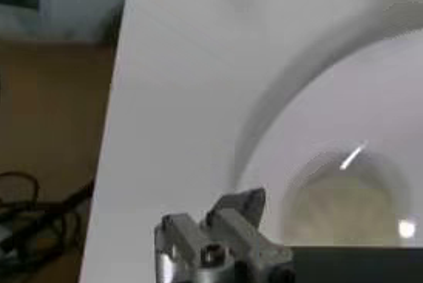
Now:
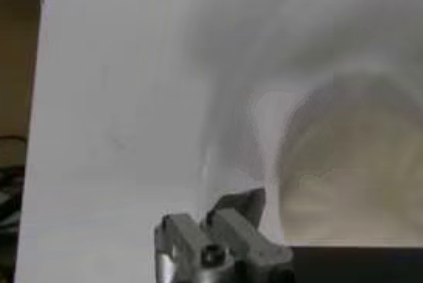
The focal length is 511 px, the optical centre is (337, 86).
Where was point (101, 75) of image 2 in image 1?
[149, 145]
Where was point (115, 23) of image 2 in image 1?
[161, 108]
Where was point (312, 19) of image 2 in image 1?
[305, 112]
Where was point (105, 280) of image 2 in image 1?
out of view
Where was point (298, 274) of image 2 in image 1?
on the gripper
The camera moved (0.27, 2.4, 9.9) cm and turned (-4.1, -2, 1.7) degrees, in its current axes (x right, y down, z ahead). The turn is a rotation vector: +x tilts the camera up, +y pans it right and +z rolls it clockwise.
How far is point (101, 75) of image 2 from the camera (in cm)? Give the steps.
Same point in image 1: (149, 145)
Lens distortion: small
Without the rotation = (149, 145) rotated by (4.1, 2, -1.7) degrees = (171, 113)
Shift in x = 171 - 101 = 70 px
Pixels from centre = 171 - 337 = -166 px
Depth = (focal length * move right - pixels from centre * move ahead) / shift = (511 * 0.27 - (-166) * 9.9) / 70 = (137.97 - (-1643.4)) / 70 = 1781.37 / 70 = 25.4 cm
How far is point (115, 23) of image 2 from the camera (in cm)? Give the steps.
Same point in image 1: (161, 108)
Lens distortion: small
Without the rotation = (161, 108) rotated by (4.1, 2, -1.7) degrees = (181, 76)
Shift in x = 181 - 115 = 66 px
Pixels from centre = 181 - 337 = -156 px
Depth = (focal length * move right - pixels from centre * move ahead) / shift = (511 * 0.27 - (-156) * 9.9) / 66 = (137.97 - (-1544.4)) / 66 = 1682.37 / 66 = 25.5 cm
